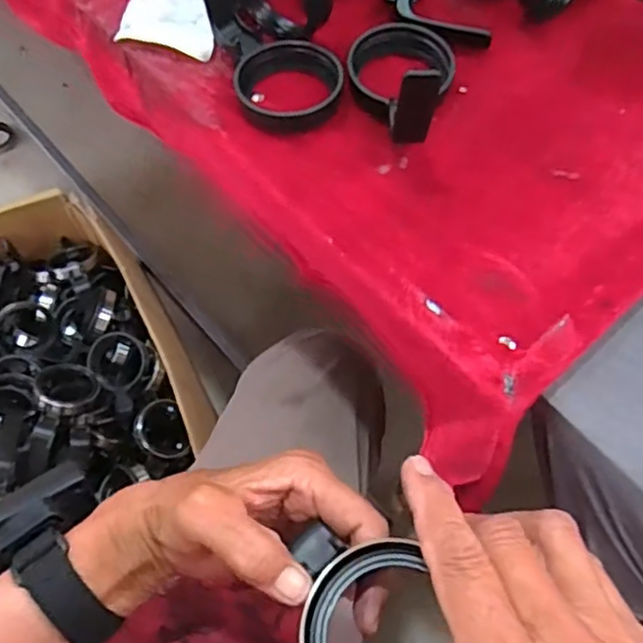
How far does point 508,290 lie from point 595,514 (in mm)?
150

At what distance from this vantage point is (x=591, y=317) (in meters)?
0.38

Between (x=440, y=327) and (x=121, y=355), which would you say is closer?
(x=440, y=327)

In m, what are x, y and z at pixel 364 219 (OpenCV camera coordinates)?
(0.027, -0.063, 0.407)

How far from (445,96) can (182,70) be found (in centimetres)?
18.6

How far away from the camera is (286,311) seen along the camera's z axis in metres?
1.04

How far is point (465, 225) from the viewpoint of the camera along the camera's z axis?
407 millimetres

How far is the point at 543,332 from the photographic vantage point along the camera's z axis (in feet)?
1.23

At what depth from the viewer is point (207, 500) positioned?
0.29m

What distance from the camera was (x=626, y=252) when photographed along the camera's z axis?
1.301 ft

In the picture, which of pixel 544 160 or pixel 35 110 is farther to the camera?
pixel 35 110

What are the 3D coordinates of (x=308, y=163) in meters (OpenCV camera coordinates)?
(-0.008, -0.103, 0.424)

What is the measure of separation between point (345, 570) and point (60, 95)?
149.3 centimetres

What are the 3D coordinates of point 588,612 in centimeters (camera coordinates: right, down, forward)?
(8.9, 9.7, 21.9)

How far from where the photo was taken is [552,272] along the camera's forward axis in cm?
39.1

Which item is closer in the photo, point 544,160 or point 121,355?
point 544,160

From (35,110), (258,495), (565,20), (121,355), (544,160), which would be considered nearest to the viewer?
(258,495)

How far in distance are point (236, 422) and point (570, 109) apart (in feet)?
1.16

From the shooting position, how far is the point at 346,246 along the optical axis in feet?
1.31

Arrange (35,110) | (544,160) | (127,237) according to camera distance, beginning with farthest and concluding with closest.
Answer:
(35,110)
(127,237)
(544,160)

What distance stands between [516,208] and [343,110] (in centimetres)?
13.3

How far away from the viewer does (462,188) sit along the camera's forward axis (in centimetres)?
42.0
